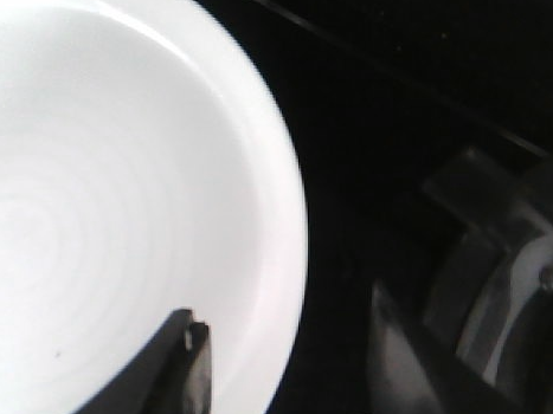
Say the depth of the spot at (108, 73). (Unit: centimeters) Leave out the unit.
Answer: 18.8
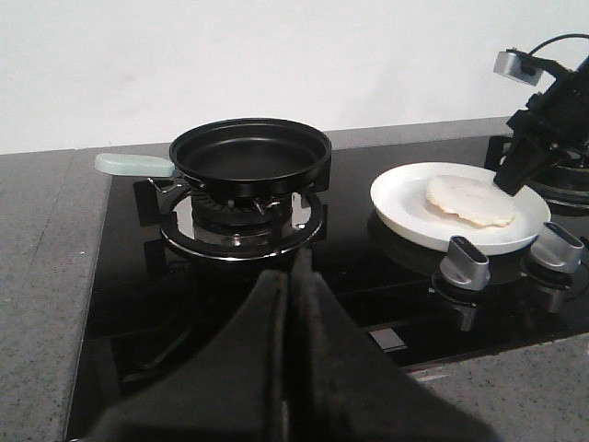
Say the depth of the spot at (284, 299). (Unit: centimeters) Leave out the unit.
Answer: 10.1
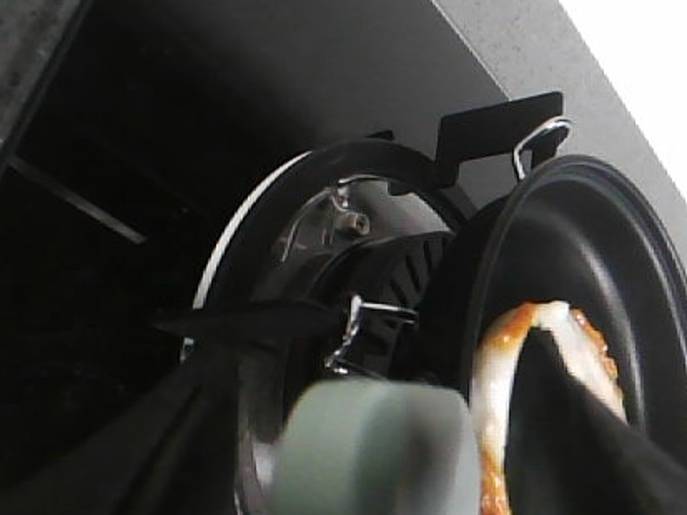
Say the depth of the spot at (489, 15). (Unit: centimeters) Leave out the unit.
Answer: 39.2
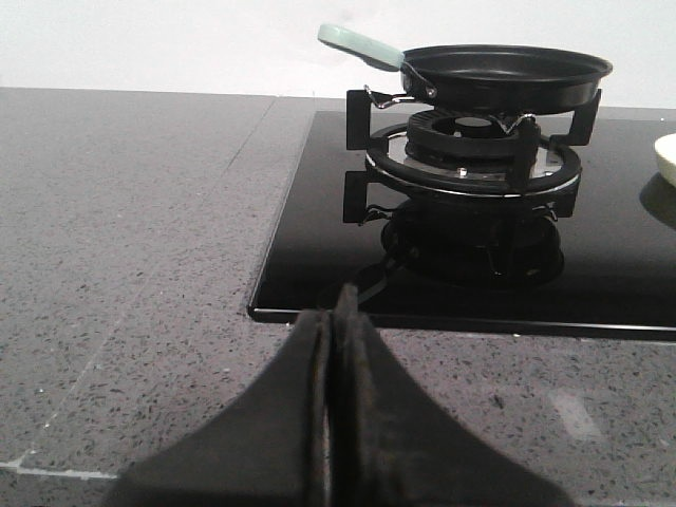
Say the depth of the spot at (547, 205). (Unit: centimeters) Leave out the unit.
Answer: 37.1
